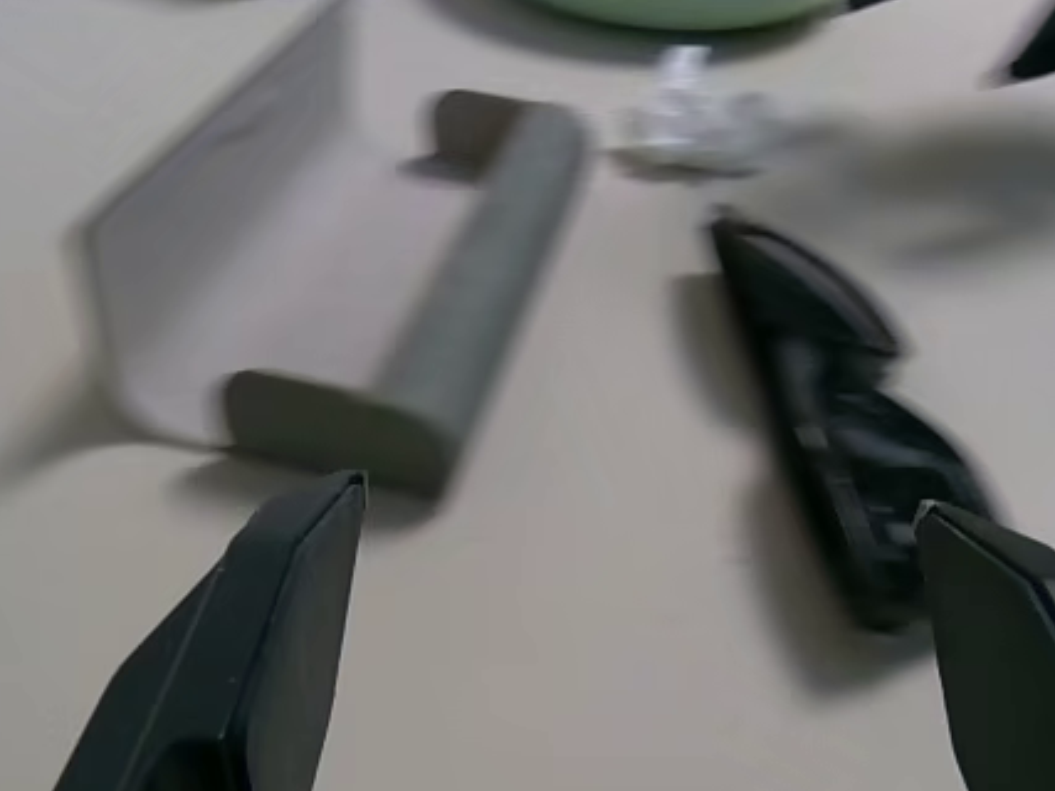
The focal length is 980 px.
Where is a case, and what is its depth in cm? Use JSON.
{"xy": [357, 280], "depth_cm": 29.0}
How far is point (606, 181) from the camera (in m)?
0.35
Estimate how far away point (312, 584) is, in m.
0.10
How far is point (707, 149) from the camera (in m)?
0.36
